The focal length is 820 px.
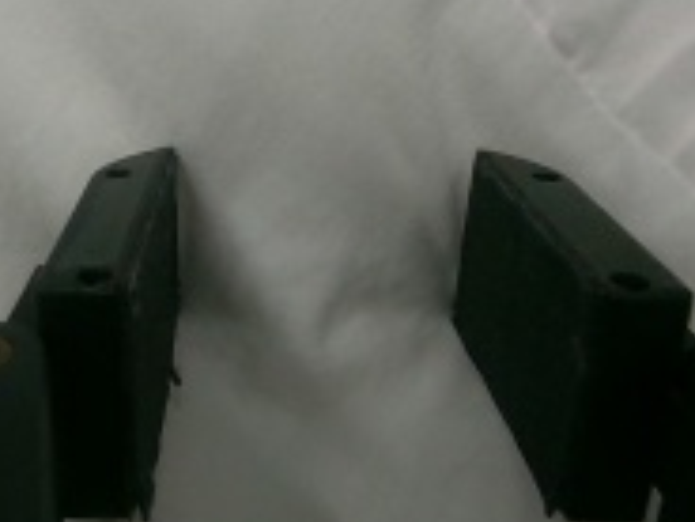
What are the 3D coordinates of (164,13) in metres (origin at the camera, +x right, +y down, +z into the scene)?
(-0.031, -0.041, 0.132)

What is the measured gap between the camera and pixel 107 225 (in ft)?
0.273

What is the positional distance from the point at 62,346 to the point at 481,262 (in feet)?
0.169

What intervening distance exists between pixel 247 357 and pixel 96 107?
1.93 inches

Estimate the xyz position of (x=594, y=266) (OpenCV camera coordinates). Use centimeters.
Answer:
(2.2, 0.0, 7.8)

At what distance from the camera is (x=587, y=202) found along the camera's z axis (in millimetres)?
92

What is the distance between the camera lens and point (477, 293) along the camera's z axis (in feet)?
0.337

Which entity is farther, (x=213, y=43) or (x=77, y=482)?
(x=213, y=43)

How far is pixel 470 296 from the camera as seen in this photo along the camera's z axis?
0.351 feet

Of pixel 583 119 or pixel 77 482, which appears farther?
pixel 583 119

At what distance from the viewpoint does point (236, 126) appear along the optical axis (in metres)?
0.123

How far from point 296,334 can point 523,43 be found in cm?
5.7

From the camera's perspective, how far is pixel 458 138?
122mm

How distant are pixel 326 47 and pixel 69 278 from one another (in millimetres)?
66

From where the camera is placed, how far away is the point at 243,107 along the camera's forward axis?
0.123m

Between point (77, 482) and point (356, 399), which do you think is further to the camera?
point (356, 399)

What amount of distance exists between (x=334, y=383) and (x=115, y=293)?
0.048 meters

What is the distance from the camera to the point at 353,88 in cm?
12.2

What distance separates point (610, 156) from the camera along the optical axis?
135 millimetres

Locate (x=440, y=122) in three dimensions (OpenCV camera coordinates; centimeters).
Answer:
(1.3, -2.0, 12.2)

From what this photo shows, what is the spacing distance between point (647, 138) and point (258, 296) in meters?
0.076
